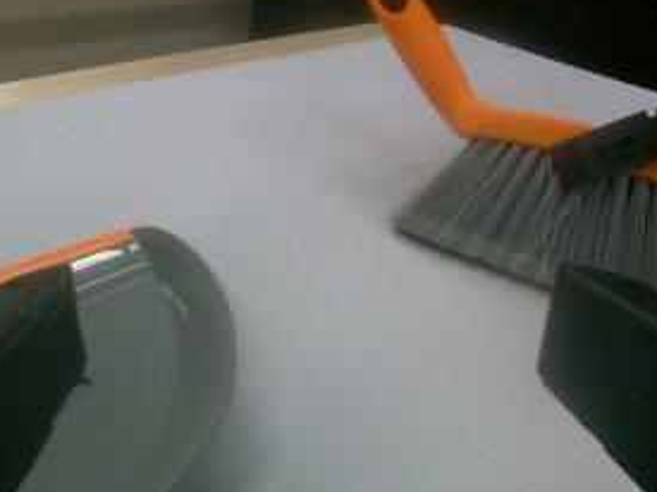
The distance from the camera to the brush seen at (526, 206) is 10.7 inches.
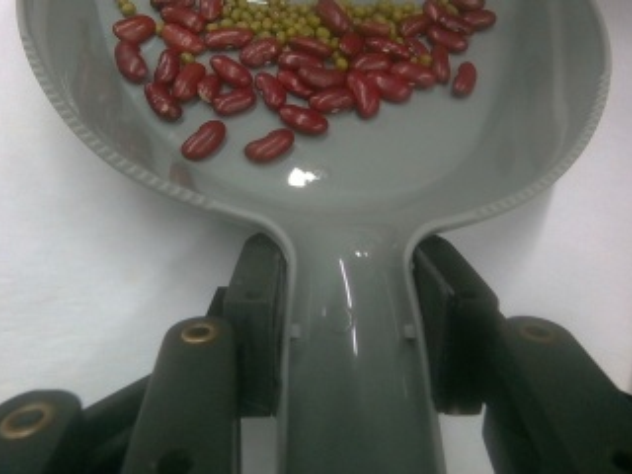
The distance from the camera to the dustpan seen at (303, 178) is 5.0 inches.
